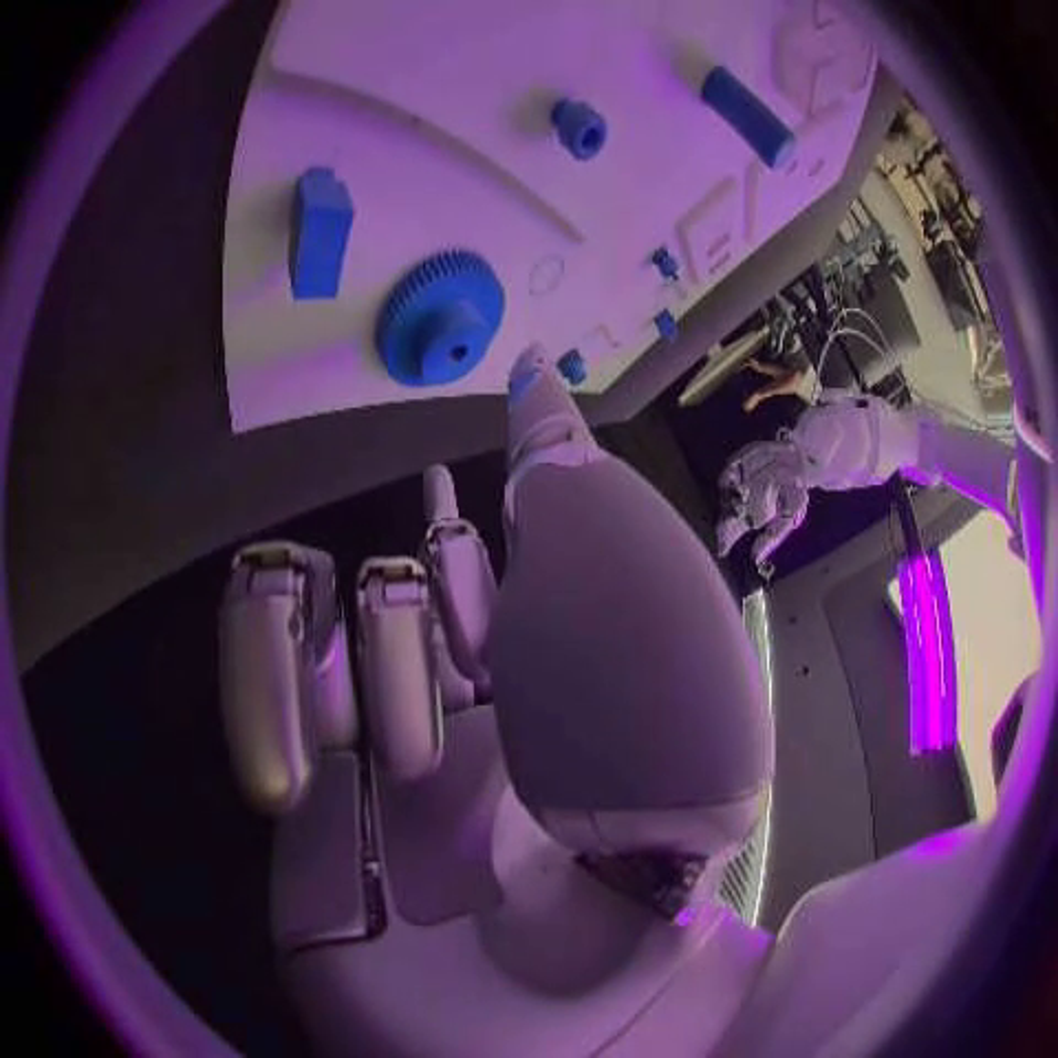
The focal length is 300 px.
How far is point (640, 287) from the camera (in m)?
0.195
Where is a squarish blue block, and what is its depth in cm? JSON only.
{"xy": [314, 243], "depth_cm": 4.5}
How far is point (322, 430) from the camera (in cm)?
14.2
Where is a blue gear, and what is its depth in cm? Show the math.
Location: (446, 314)
Endpoints: (404, 381), (475, 254)
Apparent size = sqrt((475 - 404)^2 + (381 - 254)^2) = 145 px
Real size ≈ 5.4 cm
Distance from the camera = focal length * real size / apparent size = 300 * 5.4 / 145 = 11.2 cm
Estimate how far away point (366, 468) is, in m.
0.205
